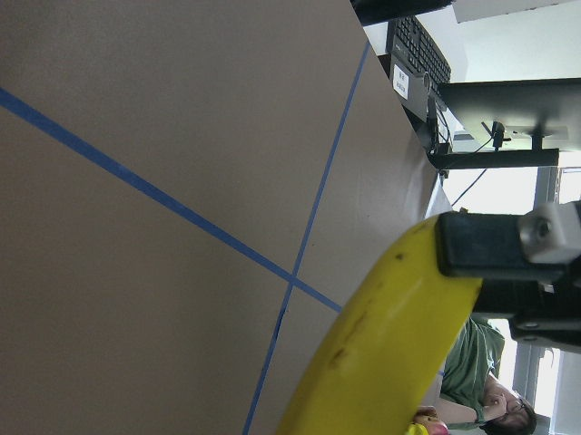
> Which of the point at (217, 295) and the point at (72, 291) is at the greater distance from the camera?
The point at (217, 295)
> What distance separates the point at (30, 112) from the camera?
Around 27.6 centimeters
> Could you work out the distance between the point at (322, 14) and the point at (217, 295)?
Around 38.2 centimeters
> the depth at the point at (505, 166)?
Around 100.4 centimeters
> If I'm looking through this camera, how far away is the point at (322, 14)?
Around 54.6 centimeters
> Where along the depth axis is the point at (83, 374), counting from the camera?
Around 31.6 centimeters
